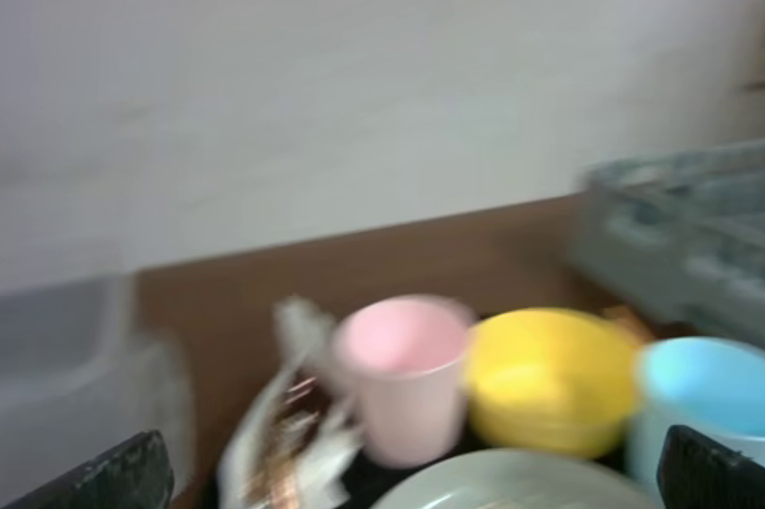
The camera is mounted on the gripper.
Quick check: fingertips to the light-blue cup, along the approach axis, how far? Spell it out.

six inches

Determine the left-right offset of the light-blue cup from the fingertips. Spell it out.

right: seven inches

